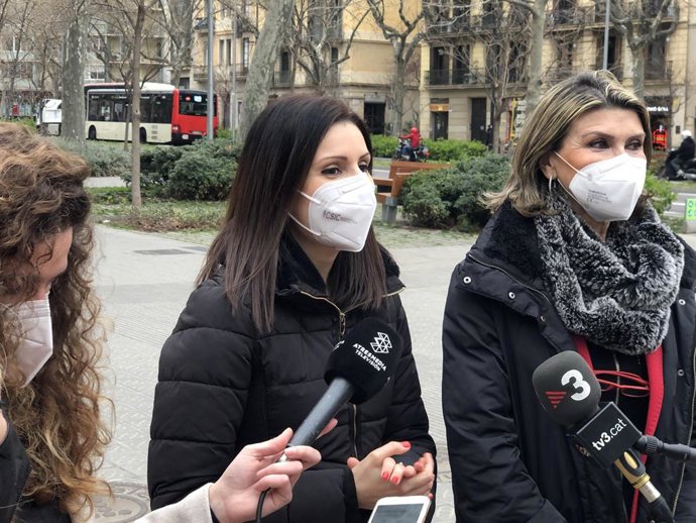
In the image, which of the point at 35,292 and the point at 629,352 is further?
the point at 629,352

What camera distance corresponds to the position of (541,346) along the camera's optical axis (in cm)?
269

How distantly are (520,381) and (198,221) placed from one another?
15332 millimetres

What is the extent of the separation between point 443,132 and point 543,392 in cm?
6397

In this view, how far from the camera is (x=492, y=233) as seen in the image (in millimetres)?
2842

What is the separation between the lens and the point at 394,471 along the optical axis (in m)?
2.27

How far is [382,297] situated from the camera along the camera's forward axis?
2799 millimetres

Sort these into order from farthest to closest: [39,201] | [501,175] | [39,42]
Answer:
[39,42] → [501,175] → [39,201]

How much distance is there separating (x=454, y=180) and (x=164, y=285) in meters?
7.66

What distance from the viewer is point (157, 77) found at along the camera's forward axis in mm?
75750

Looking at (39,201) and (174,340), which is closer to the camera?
(39,201)

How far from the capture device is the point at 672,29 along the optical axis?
49.0 metres

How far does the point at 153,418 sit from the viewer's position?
244 centimetres

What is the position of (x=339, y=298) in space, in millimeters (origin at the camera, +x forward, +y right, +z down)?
(2713, -23, 100)

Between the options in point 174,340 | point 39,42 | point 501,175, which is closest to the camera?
point 174,340

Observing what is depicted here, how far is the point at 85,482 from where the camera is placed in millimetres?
2336

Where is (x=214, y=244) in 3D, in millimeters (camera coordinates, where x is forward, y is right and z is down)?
(2748, -368, -46)

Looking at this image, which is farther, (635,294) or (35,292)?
(635,294)

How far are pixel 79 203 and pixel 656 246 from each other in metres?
1.68

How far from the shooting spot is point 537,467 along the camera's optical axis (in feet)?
8.79

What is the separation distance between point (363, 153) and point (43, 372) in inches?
40.9

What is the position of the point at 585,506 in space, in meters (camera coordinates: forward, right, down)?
(2.62, 0.62, 0.64)

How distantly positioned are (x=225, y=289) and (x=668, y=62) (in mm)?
51779
